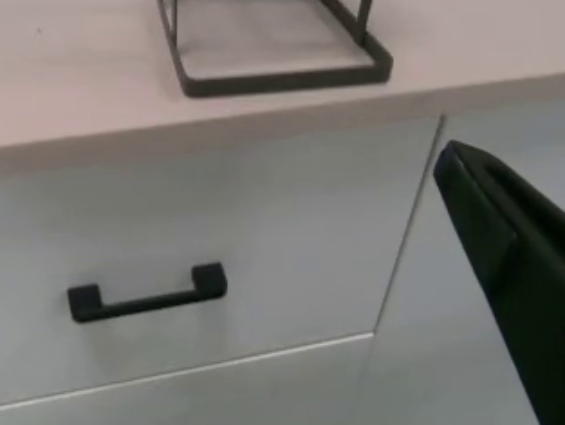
The camera sees the spot at pixel (x=448, y=118) at a depth of 14in.
The camera sees the drawer handle seen at (x=147, y=299) at a depth of 14in.
The camera sees the spot at pixel (x=213, y=299) at a depth of 15in.
The camera sees the spot at pixel (x=535, y=60) at a depth of 14in.
The camera sees the spot at pixel (x=399, y=340) at a depth of 20in.
The camera sees the spot at pixel (x=457, y=346) at a depth of 22in.
The vector from the drawer handle seen at (x=147, y=299) to the spot at pixel (x=206, y=138) has a length of 5in.
